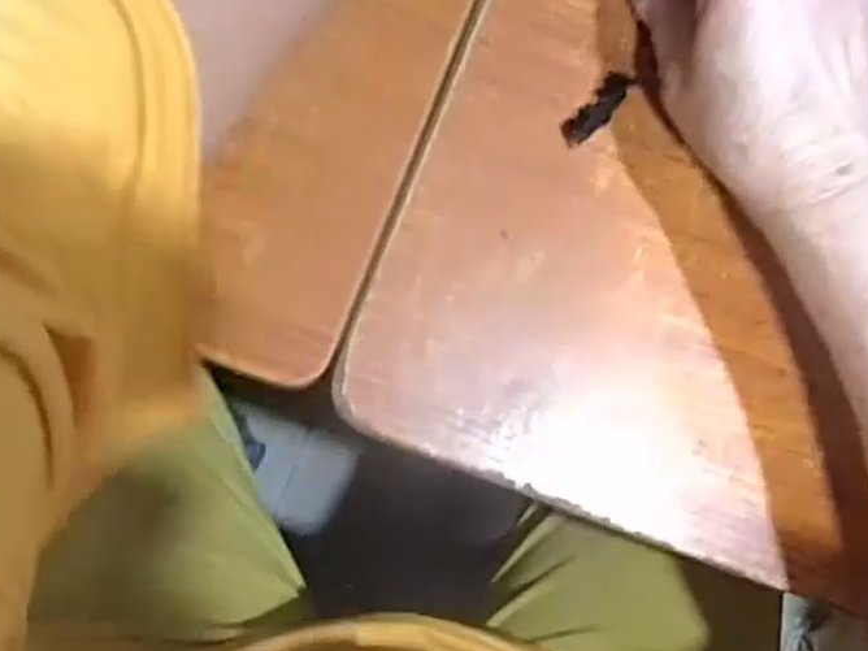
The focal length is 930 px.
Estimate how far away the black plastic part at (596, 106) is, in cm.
37.6
